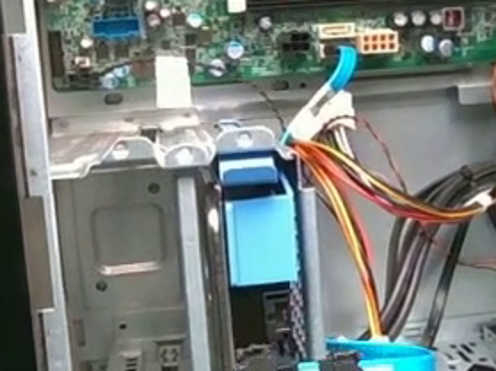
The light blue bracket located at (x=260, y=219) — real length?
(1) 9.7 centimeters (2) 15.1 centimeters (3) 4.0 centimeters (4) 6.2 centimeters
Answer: 3
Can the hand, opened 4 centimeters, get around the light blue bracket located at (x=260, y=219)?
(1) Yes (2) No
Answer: 1
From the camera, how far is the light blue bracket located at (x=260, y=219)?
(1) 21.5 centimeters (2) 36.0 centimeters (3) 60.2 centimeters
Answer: 1
